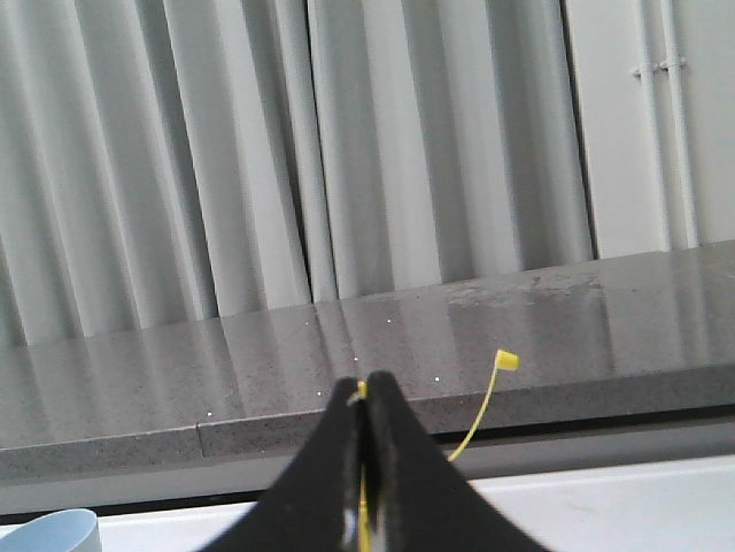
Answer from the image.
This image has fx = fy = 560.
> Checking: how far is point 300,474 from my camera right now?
Looks like 78 millimeters.
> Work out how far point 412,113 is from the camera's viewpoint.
The depth is 1171 millimeters.
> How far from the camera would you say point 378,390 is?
Its depth is about 104 millimeters.
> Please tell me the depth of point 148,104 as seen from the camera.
1255 millimeters from the camera.
